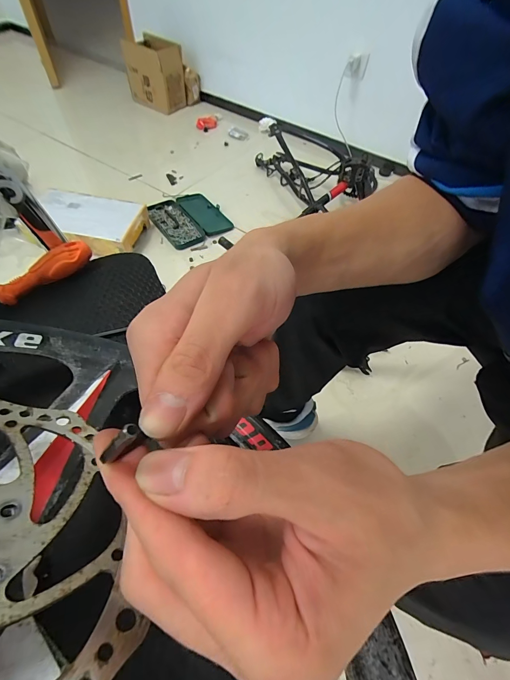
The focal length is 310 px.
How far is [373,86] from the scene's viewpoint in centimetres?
140.8

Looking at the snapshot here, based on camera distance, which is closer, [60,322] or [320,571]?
[320,571]

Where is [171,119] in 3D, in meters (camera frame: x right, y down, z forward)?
(-0.404, -1.067, 1.520)

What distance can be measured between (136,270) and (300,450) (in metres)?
0.345

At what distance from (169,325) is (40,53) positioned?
2.535m

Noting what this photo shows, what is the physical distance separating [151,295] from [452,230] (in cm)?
30.3

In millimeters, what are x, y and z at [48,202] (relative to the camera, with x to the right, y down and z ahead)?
(-651, -433, 988)

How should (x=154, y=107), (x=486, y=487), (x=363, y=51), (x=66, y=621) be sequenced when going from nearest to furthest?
(x=486, y=487) → (x=66, y=621) → (x=363, y=51) → (x=154, y=107)

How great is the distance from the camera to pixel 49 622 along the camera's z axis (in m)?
0.172

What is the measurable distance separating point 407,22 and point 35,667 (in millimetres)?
1924

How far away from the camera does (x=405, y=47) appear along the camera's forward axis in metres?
1.330

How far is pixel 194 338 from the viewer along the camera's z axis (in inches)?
4.66

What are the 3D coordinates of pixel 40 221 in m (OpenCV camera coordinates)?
(-0.238, -0.131, 0.348)

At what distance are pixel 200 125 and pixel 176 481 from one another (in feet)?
6.058

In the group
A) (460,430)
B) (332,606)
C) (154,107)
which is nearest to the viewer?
(332,606)

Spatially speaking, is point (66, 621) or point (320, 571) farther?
point (66, 621)

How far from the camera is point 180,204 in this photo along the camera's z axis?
47.70 inches

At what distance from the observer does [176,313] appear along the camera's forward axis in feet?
0.412

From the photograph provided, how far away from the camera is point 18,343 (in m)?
0.264

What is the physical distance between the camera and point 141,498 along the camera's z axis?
94 mm

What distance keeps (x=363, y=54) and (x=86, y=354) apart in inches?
64.01

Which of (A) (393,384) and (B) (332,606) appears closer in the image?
(B) (332,606)

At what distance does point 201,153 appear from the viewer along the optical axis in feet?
4.733
